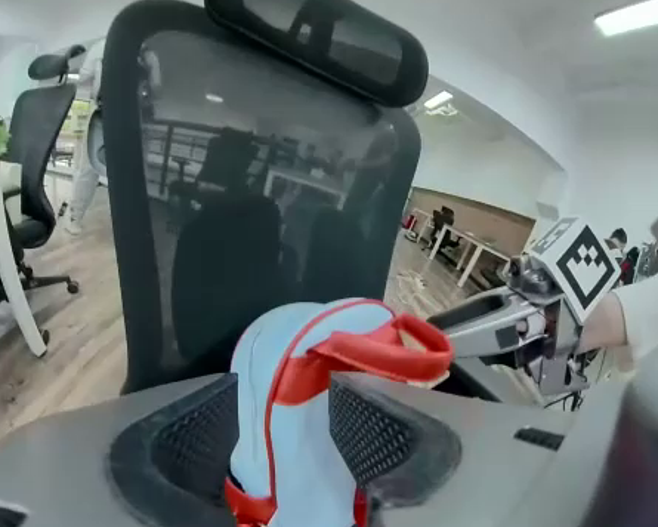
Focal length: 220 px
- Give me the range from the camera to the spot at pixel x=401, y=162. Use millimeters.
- 407 mm.
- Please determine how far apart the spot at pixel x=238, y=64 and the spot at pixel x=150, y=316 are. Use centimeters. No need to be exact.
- 33 cm.
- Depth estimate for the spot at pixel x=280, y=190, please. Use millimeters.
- 286 mm.
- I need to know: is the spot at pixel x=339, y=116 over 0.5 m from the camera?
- Nope.
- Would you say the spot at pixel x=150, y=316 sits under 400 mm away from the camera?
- Yep.
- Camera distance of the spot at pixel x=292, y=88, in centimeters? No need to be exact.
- 26 cm.
